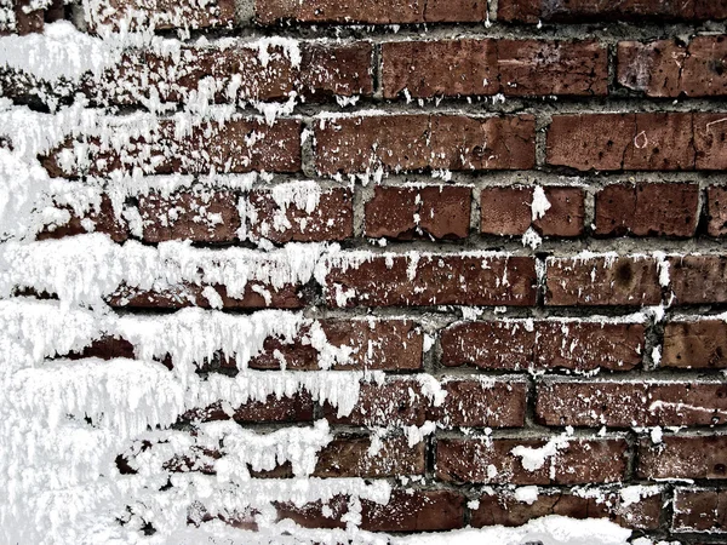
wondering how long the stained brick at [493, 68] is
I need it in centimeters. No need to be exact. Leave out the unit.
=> 20
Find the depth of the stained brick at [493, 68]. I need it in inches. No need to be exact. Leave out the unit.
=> 24
